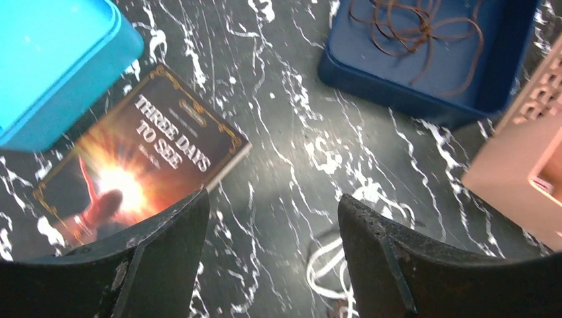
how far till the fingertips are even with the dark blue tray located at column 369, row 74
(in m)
0.158 meters from the fingertips.
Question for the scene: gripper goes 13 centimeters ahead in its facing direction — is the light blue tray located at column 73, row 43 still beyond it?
Yes.
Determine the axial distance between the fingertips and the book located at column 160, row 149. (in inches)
About 5.0 inches, forward only.
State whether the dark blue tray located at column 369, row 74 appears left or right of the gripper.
From what I can see, right.
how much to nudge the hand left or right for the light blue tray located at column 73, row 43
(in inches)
Close to 9.2 inches left.
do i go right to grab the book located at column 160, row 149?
No.
